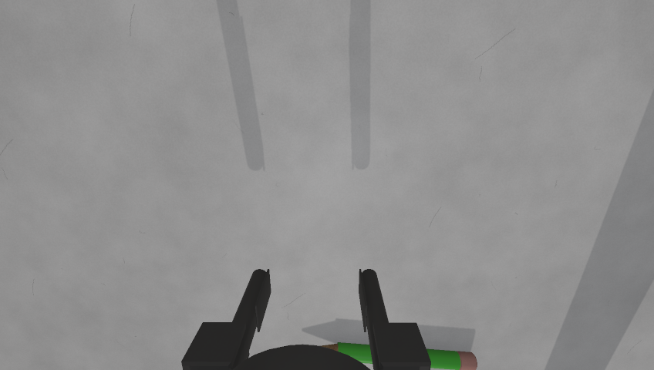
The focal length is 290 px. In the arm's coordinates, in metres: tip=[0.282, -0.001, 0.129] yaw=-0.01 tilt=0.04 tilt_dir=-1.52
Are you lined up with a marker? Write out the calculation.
Marker: at (435, 354)
Spot straight below the gripper: (316, 250)
Error right in the picture ≈ 0.092 m
Error up in the picture ≈ -0.090 m
Picture right, in the arm's axes = (cos(yaw), sin(yaw)) = (cos(-0.01), sin(-0.01)) = (1.000, -0.010)
Picture up, in the arm's axes = (-sin(yaw), cos(yaw)) = (0.010, 1.000)
Move = error right × picture right + error up × picture up = 0.092 × (1.000, -0.010) + (-0.090) × (0.010, 1.000) = (0.091, -0.091) m
Target = tip + move = (0.282, -0.001) + (0.091, -0.091) = (0.373, -0.092) m
Length of the move = √(0.091² + (-0.091)²) = 0.129 m
Lined up (within 0.02 m)? 0.129 ≥ 0.02, so no
